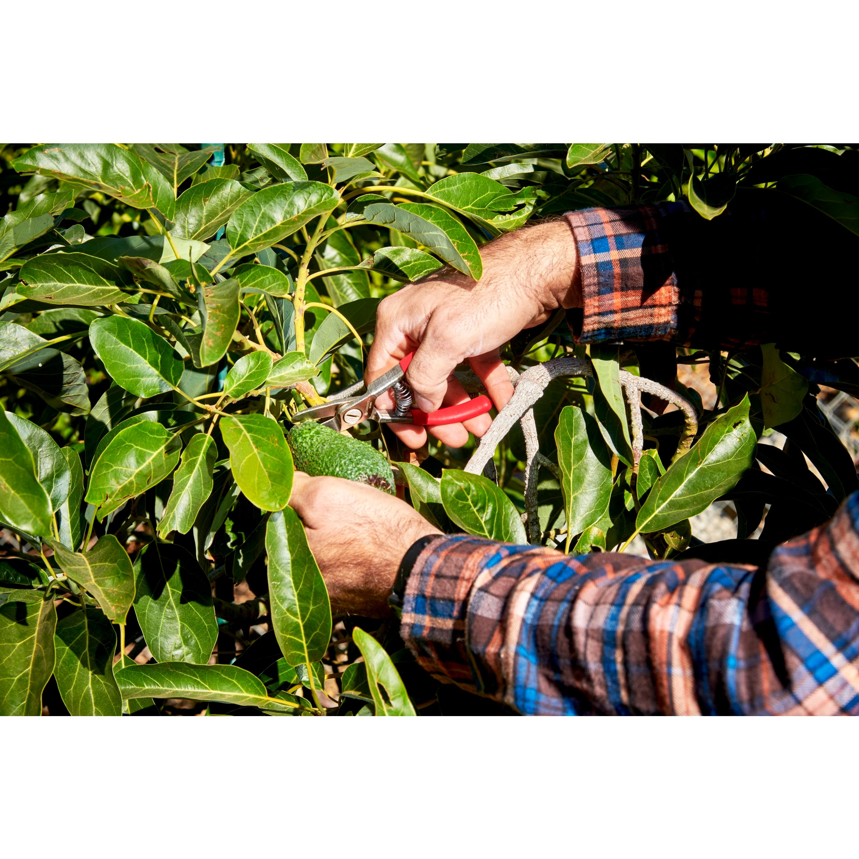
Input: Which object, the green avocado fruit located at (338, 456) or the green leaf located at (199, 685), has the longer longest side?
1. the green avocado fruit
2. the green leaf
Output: 2
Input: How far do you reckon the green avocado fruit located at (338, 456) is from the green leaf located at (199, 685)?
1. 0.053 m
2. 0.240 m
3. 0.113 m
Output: 2
